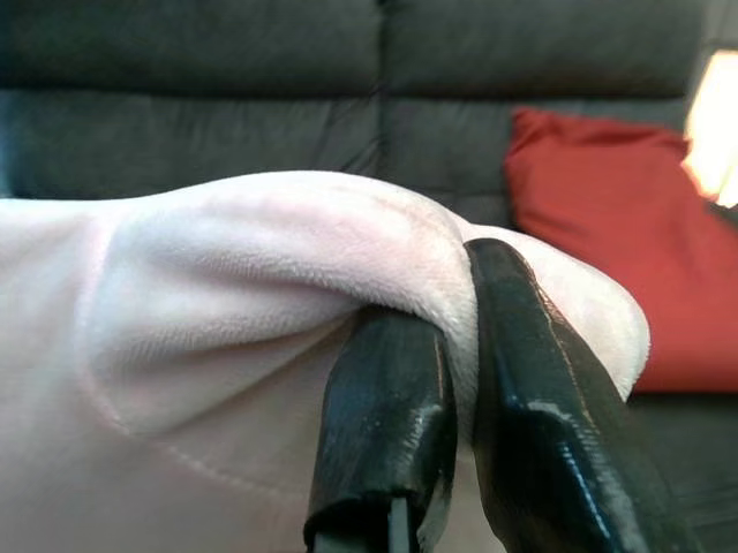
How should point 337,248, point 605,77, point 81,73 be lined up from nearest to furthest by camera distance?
1. point 337,248
2. point 81,73
3. point 605,77

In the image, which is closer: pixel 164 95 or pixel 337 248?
pixel 337 248

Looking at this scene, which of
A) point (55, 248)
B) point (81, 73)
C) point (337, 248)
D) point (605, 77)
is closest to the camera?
point (337, 248)

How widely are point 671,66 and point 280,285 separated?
115.5cm

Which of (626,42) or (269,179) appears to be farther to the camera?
(626,42)

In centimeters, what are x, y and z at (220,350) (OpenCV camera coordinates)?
(-2.7, 1.5, 8.4)

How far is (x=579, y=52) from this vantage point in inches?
34.94

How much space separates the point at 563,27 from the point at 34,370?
1.00m

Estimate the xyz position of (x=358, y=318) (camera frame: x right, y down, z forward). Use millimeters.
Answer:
(-2, 8, 71)

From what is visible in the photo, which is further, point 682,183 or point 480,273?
point 682,183

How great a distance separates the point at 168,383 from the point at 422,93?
2.952ft

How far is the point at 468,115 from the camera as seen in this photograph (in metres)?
0.91

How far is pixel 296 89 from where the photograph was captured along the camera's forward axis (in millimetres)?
858

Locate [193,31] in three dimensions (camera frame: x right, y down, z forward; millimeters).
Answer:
(-306, -411, 796)

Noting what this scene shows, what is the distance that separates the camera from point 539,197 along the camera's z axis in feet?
2.75

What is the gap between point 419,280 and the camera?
0.07 metres

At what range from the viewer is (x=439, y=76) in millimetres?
883

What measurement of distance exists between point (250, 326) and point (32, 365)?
0.201 ft

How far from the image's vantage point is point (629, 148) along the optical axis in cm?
92.9

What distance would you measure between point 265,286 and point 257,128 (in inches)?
33.10

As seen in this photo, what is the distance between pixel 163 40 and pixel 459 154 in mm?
572

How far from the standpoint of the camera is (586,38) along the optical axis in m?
0.88

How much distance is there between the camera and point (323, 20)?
81.9cm
